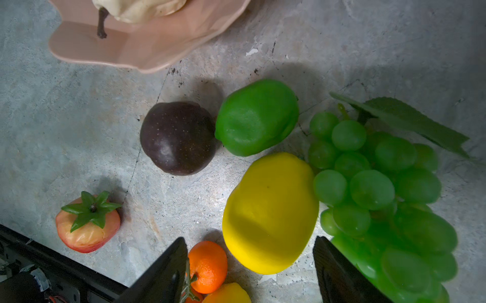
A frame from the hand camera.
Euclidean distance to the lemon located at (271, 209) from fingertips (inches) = 0.9
